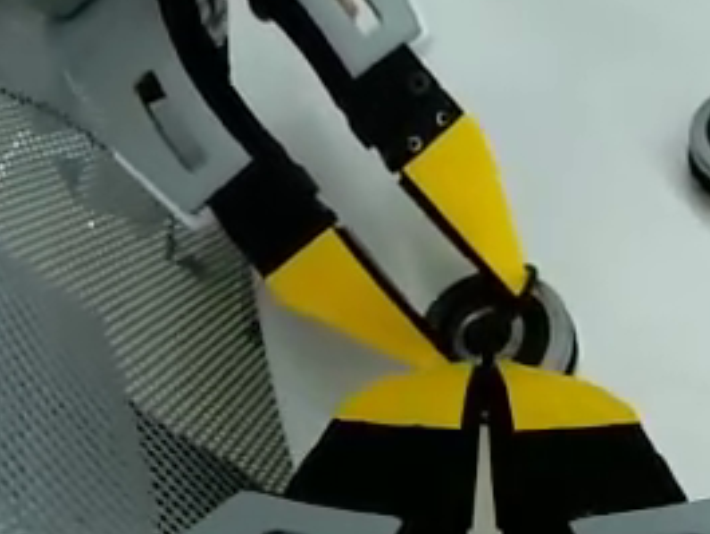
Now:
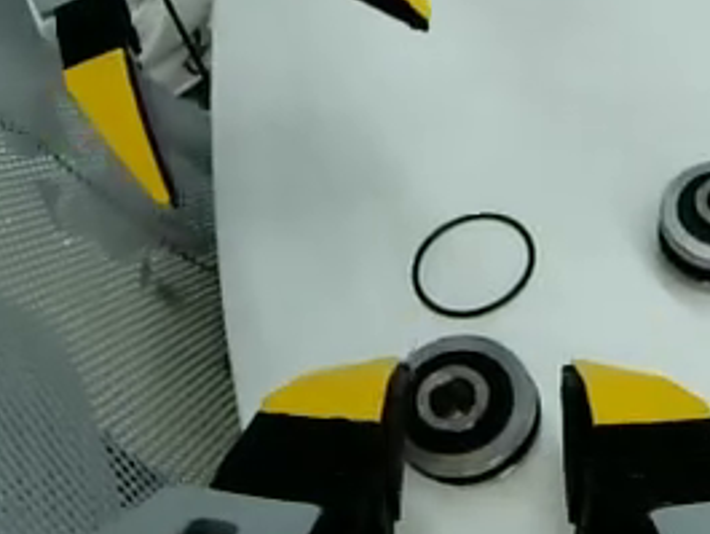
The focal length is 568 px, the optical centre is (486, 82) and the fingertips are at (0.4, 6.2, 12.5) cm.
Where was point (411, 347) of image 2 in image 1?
[441, 289]
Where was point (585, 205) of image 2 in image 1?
[612, 133]
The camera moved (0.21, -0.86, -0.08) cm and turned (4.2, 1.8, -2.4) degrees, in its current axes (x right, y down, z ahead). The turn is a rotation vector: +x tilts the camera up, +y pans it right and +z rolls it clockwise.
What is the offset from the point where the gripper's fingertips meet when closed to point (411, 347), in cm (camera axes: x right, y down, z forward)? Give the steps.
In image 1: (441, 289)
Lens distortion: too large to triangulate
Depth by eye ≈ 16.8 cm
Right of the camera ≈ -2.4 cm
Down from the camera ≈ 8.5 cm
Offset = (right, down, depth) − fingertips = (-2.4, 8.5, 16.8) − (0.4, 6.2, 12.5) = (-2.8, 2.3, 4.3) cm
If I closed now, would that point be between the fingertips? no
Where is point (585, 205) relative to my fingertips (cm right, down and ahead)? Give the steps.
In image 1: (612, 133)
Lens distortion: too large to triangulate
Depth by eye ≈ 19.9 cm
Right of the camera ≈ 3.6 cm
Down from the camera ≈ 4.4 cm
Offset = (right, down, depth) − fingertips = (3.6, 4.4, 19.9) − (0.4, 6.2, 12.5) = (3.2, -1.8, 7.4) cm
If I closed now, would that point be between the fingertips? no
